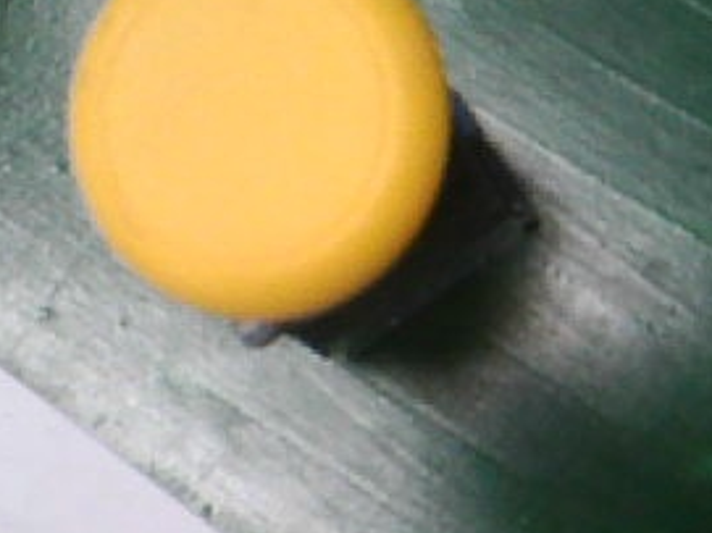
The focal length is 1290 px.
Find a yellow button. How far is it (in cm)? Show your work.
Location: (261, 101)
Edge pixels: (72, 120), (450, 120)
Size in the image = 450 - 72 = 378 px
Real size ≈ 3.0 cm
Depth = focal length * real size / size in the image = 1290 * 3.0 / 378 = 10.2 cm
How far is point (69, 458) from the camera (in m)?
0.28
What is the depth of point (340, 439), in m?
0.20
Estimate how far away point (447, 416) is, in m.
0.20
